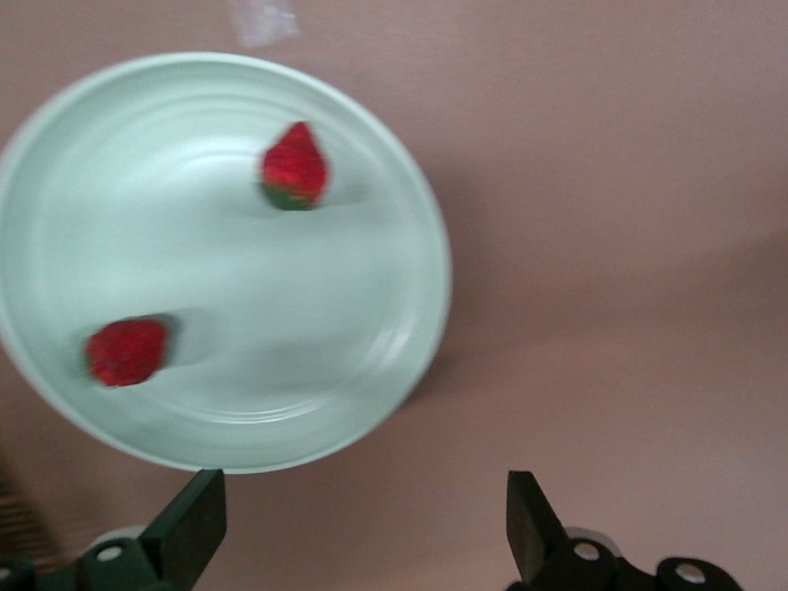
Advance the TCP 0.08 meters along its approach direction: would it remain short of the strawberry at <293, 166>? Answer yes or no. no
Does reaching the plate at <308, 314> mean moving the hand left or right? left
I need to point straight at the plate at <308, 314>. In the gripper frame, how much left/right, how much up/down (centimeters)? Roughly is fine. 4 centimeters to the left, 5 centimeters up
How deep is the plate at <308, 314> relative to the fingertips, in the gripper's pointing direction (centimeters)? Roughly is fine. approx. 9 centimeters
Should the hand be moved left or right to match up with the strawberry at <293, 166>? left
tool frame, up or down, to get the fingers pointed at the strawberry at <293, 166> up
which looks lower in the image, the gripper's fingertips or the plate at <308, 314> the gripper's fingertips
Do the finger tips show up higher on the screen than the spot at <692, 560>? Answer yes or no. yes
